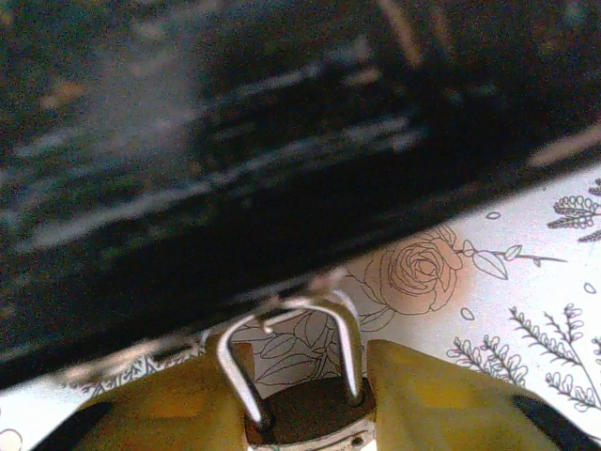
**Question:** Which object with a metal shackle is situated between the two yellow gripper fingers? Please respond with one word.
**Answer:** Padlock

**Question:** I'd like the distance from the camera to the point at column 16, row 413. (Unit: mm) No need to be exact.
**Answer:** The point at column 16, row 413 sits about 103 millimeters away.

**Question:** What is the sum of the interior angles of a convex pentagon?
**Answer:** 540 degrees

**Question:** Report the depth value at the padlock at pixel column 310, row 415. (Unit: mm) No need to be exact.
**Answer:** The depth is 91 millimeters.

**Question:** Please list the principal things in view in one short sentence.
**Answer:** The photograph shows a padlock with a metal shackle, two yellow gripper fingers, a large dark glossy object and a white surface printed with flowers and leaves.

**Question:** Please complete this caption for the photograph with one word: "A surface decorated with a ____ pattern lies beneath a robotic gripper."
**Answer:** Floral

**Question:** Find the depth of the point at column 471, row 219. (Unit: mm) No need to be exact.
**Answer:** The depth is 107 millimeters.

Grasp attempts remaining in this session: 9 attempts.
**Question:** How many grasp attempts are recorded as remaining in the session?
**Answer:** 9 attempts

